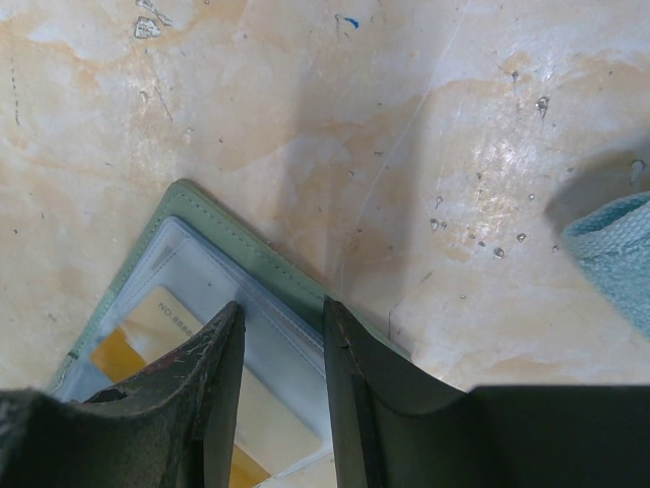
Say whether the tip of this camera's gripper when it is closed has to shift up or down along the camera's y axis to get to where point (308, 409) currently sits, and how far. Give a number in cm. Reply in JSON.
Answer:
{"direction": "down", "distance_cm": 4.0}

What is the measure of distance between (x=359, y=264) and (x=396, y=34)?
0.068 metres

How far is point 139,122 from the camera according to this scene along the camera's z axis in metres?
0.135

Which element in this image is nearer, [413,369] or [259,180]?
[413,369]

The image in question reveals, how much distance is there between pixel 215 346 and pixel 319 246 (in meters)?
0.055

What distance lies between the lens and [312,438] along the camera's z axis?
167 mm

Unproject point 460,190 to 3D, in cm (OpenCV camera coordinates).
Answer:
(3.9, -1.5, 12.9)

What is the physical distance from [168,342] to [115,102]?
8.7cm

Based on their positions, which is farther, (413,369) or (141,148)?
(141,148)

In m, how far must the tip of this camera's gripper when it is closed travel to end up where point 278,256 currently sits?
0.017

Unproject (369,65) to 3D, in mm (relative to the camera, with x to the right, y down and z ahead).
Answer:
(12, -47, 118)

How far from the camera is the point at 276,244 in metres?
0.146

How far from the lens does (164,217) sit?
14.8cm

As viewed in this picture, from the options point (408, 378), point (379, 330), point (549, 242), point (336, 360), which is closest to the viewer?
point (408, 378)

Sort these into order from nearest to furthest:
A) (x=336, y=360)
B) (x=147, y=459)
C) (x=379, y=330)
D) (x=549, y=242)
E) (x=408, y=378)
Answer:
1. (x=147, y=459)
2. (x=408, y=378)
3. (x=336, y=360)
4. (x=549, y=242)
5. (x=379, y=330)

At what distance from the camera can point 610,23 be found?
106mm

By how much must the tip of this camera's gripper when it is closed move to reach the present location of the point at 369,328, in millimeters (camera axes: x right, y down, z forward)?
(29, 8, 6)

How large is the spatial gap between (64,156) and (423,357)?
0.468ft

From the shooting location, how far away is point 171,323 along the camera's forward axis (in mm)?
159

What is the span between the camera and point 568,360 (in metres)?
0.147

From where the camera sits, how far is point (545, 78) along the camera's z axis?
11.3cm

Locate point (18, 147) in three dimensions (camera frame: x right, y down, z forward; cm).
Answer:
(-10.7, -3.4, 14.6)

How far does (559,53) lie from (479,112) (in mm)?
22

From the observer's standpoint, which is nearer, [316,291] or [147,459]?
[147,459]

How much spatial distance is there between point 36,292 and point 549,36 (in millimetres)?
200

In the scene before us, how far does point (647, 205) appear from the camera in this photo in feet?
0.338

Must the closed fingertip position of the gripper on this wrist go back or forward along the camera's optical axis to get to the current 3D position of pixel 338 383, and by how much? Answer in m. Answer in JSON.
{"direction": "back", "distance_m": 0.046}
